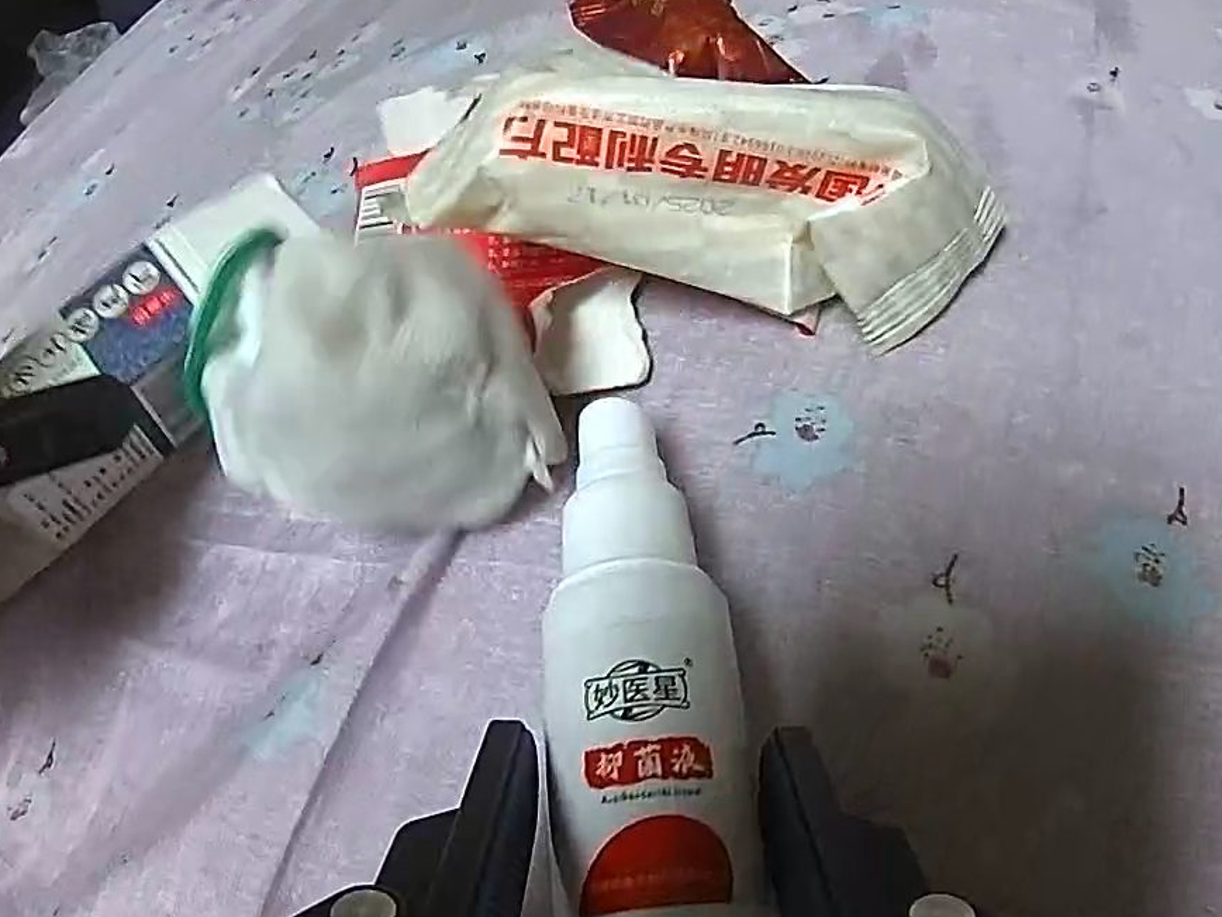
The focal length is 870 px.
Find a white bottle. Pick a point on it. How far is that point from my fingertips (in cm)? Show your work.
Where the fingertips would meet: at (647, 760), depth ≈ 12.9 cm
White bottle: at (653, 800), depth ≈ 10.4 cm
Forward = object depth − fingertip depth = 10.4 − 12.9 = -2.5 cm
Right of the fingertips ≈ 0.1 cm
Down from the fingertips ≈ -0.2 cm
Distance = √(forward² + right² + down²) = √((-2.5)² + 0.1² + (-0.2)²) = 2.5 cm
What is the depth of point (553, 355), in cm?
18.6
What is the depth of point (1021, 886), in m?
0.112
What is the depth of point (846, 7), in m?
0.254
